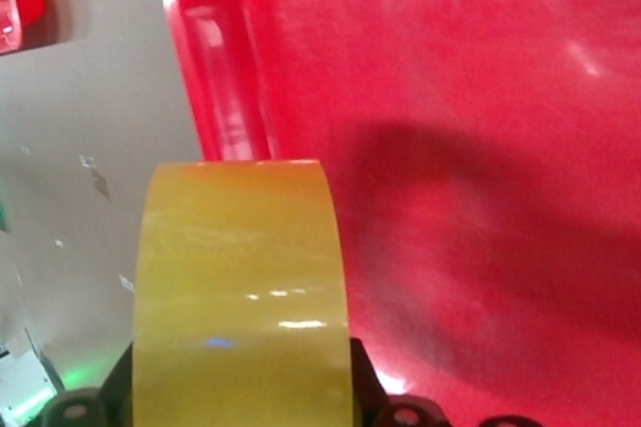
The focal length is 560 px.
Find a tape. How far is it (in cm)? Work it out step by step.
Pixel: (244, 290)
Edges: (134, 336), (348, 331)
Apparent span = sqrt((348 - 134)**2 + (336 - 331)**2) = 214 px
True span ~ 4.8 cm
Depth = focal length * true span / apparent span = 560 * 4.8 / 214 = 12.6 cm
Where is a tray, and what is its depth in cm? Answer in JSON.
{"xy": [546, 101], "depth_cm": 17.1}
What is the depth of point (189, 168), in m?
0.16
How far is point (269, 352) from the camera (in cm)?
12.4
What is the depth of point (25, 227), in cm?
84.2
